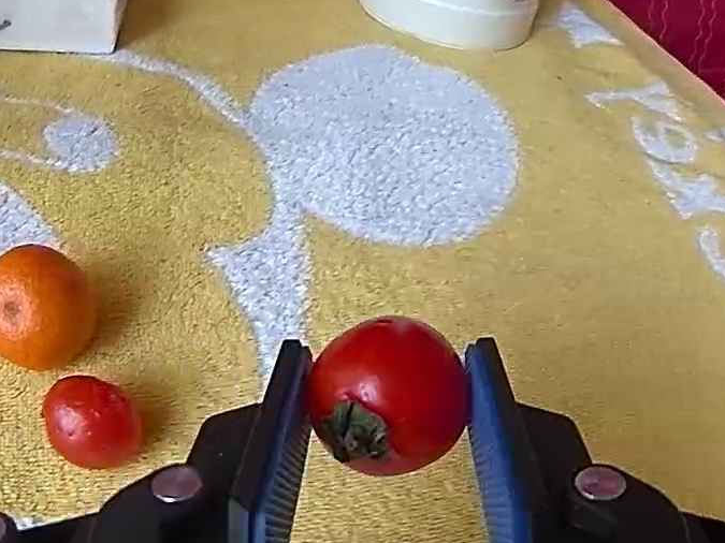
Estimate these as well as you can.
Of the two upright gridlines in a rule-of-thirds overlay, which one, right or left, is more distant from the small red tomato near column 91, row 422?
right
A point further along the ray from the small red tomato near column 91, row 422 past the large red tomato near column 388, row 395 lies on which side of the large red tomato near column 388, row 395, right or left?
right
